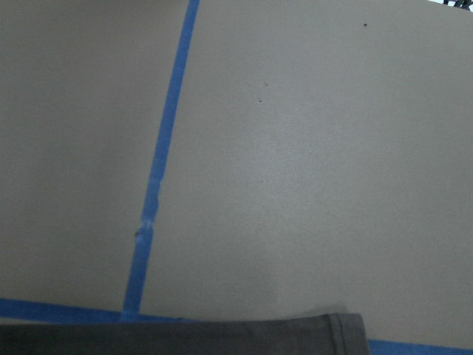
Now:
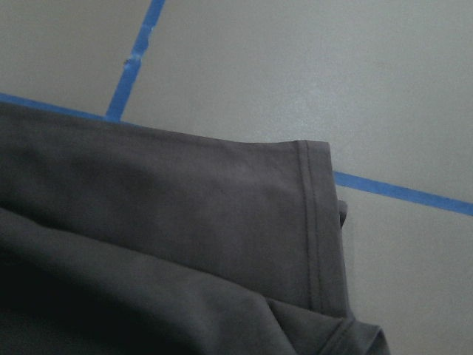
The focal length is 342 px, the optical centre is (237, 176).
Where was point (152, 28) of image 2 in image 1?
[160, 182]
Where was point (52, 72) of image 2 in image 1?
[59, 262]
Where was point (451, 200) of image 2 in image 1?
out of view
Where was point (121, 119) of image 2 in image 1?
[140, 311]
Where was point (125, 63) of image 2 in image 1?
[136, 236]
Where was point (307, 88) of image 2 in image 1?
[328, 232]
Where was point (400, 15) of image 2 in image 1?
[410, 119]
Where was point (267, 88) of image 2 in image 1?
[288, 240]
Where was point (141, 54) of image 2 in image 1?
[152, 219]
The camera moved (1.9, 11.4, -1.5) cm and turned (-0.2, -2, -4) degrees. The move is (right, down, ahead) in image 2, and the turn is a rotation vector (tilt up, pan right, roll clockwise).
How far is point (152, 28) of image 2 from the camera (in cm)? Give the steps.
In image 1: (160, 182)
Lens distortion: small
Without the rotation = (160, 182) rotated by (0.2, 2, 4) degrees = (172, 176)
Disparity in y = 176 - 28 = 148 px
Pixels from centre = 176 - 176 = 0 px
Depth = (focal length * move down - pixels from centre * move ahead) / disparity = (342 * 11.4 - 0 * (-1.5)) / 148 = (3898.8 - 0) / 148 = 3898.8 / 148 = 26.3 cm
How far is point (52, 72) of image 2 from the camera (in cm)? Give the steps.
In image 1: (59, 262)
Lens distortion: small
Without the rotation = (59, 262) rotated by (0.2, 2, 4) degrees = (69, 247)
Disparity in y = 247 - 72 = 175 px
Pixels from centre = 247 - 176 = 71 px
Depth = (focal length * move down - pixels from centre * move ahead) / disparity = (342 * 11.4 - 71 * (-1.5)) / 175 = (3898.8 - (-106.5)) / 175 = 4005.3 / 175 = 22.9 cm
